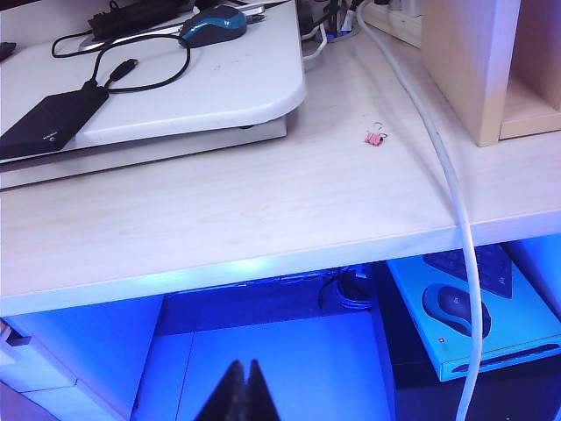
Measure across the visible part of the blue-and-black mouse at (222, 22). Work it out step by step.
True span ≈ 9.0 cm
Endpoints: (180, 32), (246, 18)
Span in the image = sqrt((246 - 180)^2 + (32 - 18)^2) = 67 px
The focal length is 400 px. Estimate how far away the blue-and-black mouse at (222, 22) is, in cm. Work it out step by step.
Depth = focal length * true span / span in the image = 400 * 9.0 / 67 = 53.7 cm
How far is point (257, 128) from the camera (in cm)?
40.1
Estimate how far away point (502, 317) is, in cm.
49.4
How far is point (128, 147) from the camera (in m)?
0.416
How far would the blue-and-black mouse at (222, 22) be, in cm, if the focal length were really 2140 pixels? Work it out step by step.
Depth = focal length * true span / span in the image = 2140 * 9.0 / 67 = 287.5 cm
